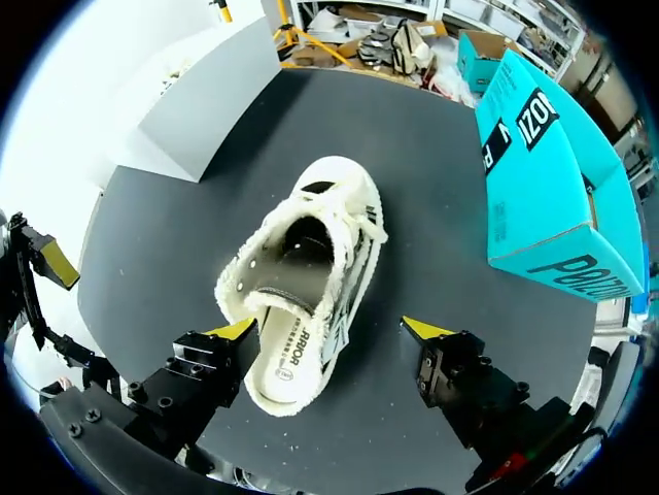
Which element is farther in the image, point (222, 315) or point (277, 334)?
point (222, 315)

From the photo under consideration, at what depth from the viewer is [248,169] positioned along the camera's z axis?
26.7 cm

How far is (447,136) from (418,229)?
16.4 centimetres

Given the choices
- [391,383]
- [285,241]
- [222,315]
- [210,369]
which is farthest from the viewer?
[222,315]

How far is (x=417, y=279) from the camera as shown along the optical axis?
21.7 centimetres

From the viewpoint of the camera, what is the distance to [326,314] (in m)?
0.122

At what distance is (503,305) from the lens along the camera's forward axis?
19.9 cm

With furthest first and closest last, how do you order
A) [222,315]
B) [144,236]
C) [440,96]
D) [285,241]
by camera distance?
[440,96] > [144,236] > [222,315] > [285,241]

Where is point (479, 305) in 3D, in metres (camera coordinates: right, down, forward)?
(0.172, 0.070, 0.203)

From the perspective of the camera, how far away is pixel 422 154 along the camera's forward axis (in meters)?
0.254

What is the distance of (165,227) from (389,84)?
0.437 m

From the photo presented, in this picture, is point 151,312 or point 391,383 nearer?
point 391,383

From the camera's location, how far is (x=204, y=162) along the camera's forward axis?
26.7 cm

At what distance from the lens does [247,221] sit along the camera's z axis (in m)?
0.248

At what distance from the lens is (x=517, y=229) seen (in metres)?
0.160

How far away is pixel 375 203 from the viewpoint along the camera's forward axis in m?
0.194

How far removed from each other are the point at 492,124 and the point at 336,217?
0.932 feet

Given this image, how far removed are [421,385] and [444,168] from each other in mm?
259

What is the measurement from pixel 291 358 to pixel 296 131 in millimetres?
283

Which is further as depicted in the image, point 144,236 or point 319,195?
point 144,236

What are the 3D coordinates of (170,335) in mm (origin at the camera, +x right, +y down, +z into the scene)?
(-218, 123, 218)

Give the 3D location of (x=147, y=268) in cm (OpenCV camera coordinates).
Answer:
(-27.9, 3.5, 24.4)

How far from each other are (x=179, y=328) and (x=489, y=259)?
0.397 metres
